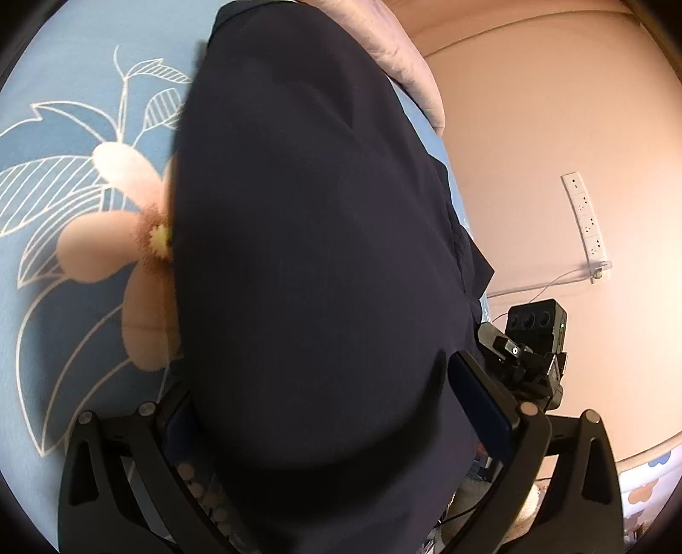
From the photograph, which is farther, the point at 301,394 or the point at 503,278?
the point at 503,278

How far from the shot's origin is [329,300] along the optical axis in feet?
0.289

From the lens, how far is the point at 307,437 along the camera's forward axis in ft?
0.245

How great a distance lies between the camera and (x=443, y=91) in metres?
0.948

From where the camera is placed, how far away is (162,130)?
0.252 feet

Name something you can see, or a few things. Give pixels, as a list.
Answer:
- pale blue flowered bedsheet (64, 212)

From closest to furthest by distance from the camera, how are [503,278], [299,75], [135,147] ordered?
1. [135,147]
2. [299,75]
3. [503,278]

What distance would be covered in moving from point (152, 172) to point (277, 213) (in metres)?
0.052

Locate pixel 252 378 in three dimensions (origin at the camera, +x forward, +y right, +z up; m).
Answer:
(0.073, -0.026, -0.029)

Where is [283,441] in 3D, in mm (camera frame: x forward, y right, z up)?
(71, -18, -51)

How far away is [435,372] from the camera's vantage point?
108 millimetres

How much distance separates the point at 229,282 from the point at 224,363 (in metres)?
0.025

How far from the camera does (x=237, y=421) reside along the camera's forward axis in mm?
69

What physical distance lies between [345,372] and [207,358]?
0.149 ft

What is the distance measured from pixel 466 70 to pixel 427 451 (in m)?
1.421

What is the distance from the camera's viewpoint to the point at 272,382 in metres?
0.075

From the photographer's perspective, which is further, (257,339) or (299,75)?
(299,75)

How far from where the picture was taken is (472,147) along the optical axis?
87.2 cm
